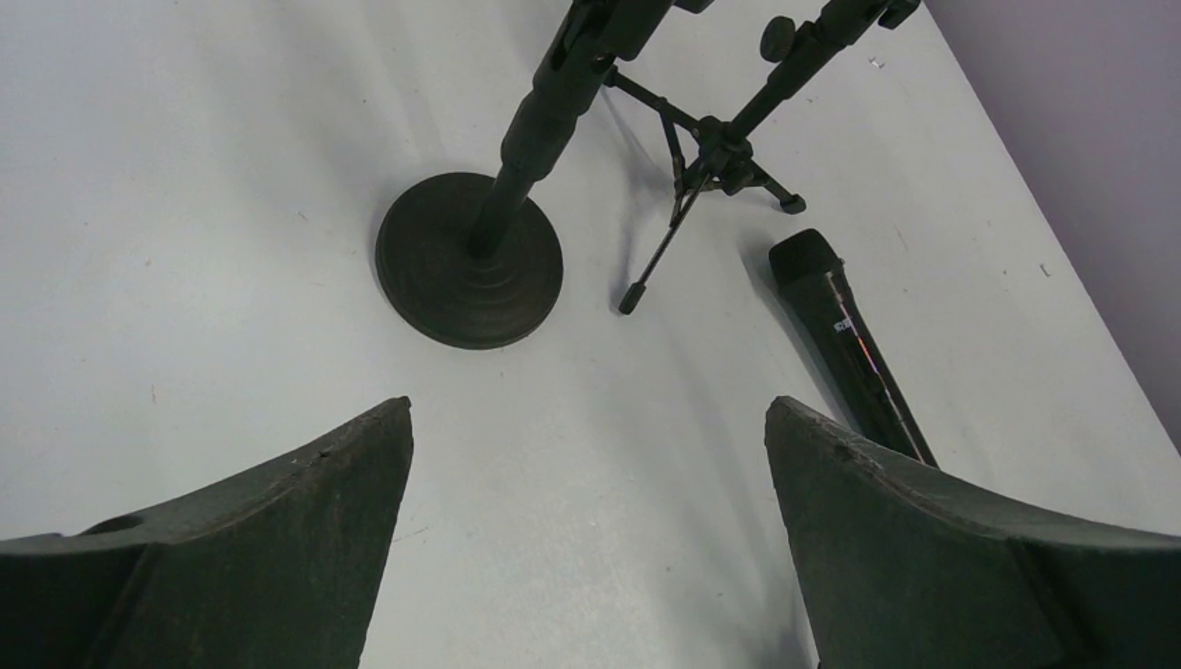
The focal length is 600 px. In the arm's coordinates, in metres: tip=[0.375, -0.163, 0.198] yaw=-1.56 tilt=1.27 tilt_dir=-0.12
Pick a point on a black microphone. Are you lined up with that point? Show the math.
Black microphone: pixel (805, 264)
Spot straight below the gripper: (453, 496)
Offset right in the picture: about 0.224 m
Offset up in the picture: about 0.162 m
Picture right, in the arm's axes = (cos(yaw), sin(yaw)) = (cos(-1.56), sin(-1.56)) = (0.011, -1.000)
Picture up, in the arm's axes = (-sin(yaw), cos(yaw)) = (1.000, 0.011)
Move = offset right * picture right + offset up * picture up = 0.224 * (0.011, -1.000) + 0.162 * (1.000, 0.011) = (0.164, -0.222) m
Goal = tip + move = (0.375, -0.163) + (0.164, -0.222) = (0.539, -0.385) m
Length of the move = sqrt(0.164^2 + (-0.222)^2) = 0.276 m
Lined up (within 0.02 m)? 0.276 >= 0.02, so no
